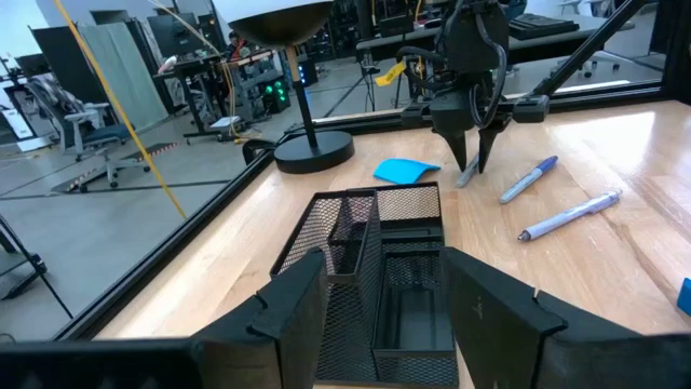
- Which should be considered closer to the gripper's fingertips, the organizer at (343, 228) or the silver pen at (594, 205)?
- the organizer
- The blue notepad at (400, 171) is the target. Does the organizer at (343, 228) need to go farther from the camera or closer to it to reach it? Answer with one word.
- farther
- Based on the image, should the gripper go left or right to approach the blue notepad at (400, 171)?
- right
